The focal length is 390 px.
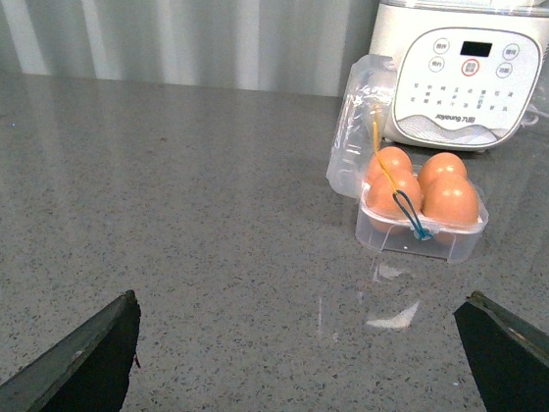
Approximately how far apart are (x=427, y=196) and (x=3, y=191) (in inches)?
15.50

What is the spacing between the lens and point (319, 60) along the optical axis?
73.2 cm

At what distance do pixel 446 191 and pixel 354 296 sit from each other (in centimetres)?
11.4

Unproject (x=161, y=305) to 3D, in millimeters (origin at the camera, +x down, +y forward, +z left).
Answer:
(67, 256, 76)

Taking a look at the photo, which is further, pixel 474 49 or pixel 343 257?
pixel 474 49

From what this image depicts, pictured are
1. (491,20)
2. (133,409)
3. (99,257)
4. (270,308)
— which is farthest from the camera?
(491,20)

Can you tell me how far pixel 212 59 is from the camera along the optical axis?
0.743m

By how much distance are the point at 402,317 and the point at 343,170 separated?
0.462 feet

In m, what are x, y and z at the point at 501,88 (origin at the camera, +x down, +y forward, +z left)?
(-0.134, 0.460, -0.260)

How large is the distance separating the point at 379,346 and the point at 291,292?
0.227 ft

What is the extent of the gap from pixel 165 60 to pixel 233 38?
138 millimetres

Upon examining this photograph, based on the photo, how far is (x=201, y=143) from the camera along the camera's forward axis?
0.508 metres

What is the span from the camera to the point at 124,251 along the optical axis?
0.304m

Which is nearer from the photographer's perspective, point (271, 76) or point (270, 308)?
point (270, 308)

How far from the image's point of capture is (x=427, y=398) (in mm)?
209

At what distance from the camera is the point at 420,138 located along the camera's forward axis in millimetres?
498

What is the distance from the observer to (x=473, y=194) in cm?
31.0

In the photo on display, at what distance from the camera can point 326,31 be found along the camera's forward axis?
27.86 inches

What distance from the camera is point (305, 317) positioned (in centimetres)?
25.6

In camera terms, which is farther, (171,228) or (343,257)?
(171,228)

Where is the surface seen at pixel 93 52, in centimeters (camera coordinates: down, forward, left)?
(-29.3, 74.7, 34.6)

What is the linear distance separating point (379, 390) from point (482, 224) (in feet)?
0.539

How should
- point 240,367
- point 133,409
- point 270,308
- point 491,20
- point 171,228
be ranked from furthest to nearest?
1. point 491,20
2. point 171,228
3. point 270,308
4. point 240,367
5. point 133,409
